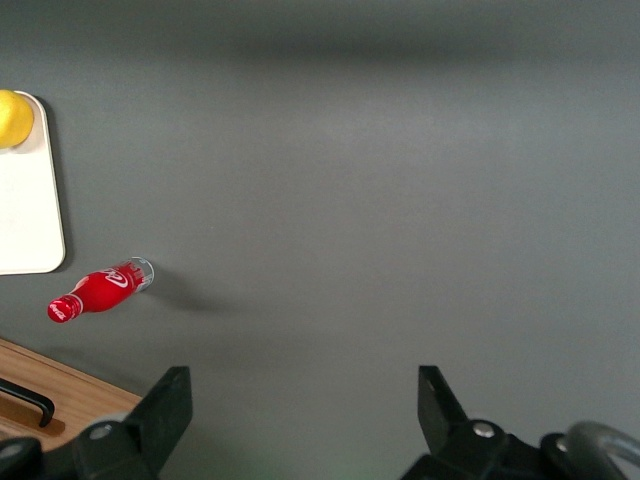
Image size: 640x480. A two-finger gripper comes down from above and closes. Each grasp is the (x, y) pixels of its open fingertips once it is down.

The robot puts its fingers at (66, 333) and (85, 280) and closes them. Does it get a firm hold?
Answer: Yes

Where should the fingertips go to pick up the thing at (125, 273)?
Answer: [[69, 283], [89, 321]]

